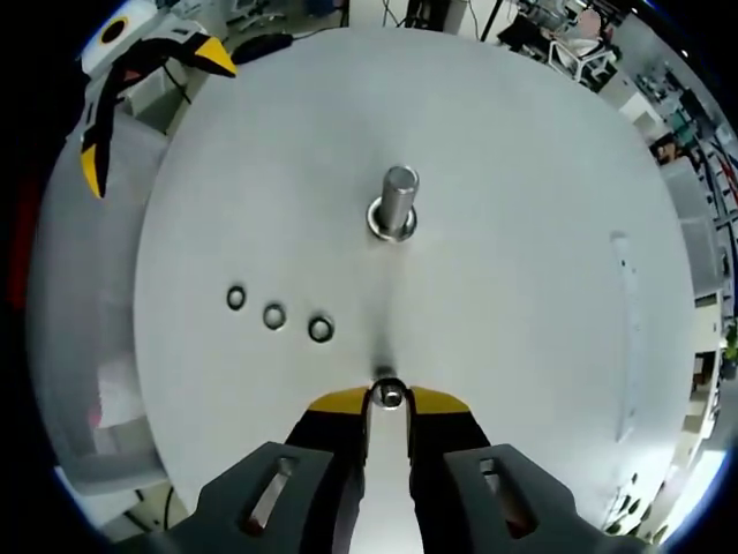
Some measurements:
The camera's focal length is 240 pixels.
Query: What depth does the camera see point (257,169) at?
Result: Estimated at 19.4 cm.
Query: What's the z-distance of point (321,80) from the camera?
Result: About 22.4 cm.
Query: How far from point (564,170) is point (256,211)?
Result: Estimated: 35.2 cm.
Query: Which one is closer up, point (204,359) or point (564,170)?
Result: Point (204,359) is closer.
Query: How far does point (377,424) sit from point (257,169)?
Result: I get 24.3 cm.
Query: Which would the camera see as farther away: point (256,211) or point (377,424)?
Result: I'd go with point (256,211).
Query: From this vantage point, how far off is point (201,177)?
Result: Roughly 19.1 cm.
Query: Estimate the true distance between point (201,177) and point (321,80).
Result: Roughly 18.7 cm in a straight line.
